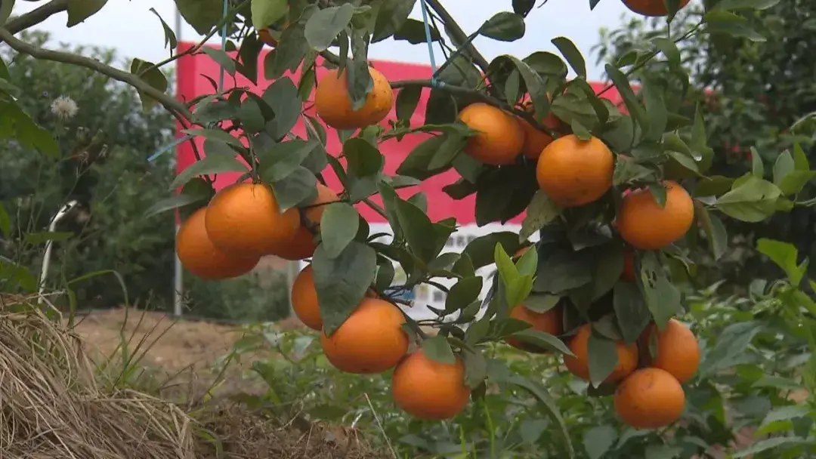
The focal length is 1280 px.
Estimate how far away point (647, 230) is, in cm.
119.1
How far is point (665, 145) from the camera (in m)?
1.192
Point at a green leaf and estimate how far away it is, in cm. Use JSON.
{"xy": [342, 281], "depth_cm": 102.9}
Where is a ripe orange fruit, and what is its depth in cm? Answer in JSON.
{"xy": [248, 220], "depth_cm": 102.3}
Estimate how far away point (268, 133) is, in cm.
108.9
